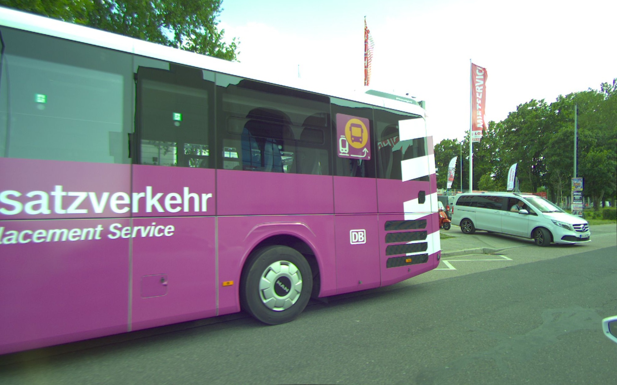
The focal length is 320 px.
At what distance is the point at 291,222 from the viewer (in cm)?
412

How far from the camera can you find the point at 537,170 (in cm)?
7540

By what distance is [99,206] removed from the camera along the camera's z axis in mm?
3052

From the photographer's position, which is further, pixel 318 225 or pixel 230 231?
pixel 318 225

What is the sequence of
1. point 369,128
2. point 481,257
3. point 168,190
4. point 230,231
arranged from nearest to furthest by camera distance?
point 168,190 → point 230,231 → point 369,128 → point 481,257

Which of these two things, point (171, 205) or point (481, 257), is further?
point (481, 257)

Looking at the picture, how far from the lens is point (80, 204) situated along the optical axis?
2.99 metres

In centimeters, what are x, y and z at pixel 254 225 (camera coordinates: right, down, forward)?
(-69, 36, 384)

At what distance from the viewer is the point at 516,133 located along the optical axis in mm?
66670

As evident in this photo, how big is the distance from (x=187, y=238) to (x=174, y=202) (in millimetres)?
411

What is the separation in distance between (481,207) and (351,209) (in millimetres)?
11573

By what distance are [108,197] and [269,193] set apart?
1.72m

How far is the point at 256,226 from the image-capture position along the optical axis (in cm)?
386

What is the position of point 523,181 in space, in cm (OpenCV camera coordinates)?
(4339, -265, 6475)

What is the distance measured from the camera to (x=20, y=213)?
9.02 feet

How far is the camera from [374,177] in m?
4.94

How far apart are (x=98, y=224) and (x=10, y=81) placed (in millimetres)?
2793

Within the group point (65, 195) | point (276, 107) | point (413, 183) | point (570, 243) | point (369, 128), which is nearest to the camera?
point (65, 195)

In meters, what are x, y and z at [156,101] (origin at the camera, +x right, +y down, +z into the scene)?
(-2.46, -1.44, 5.06)

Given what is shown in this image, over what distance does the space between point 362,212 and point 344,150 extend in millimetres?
935

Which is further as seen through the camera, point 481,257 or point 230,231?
point 481,257

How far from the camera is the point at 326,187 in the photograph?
14.6 ft

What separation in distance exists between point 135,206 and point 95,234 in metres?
0.42
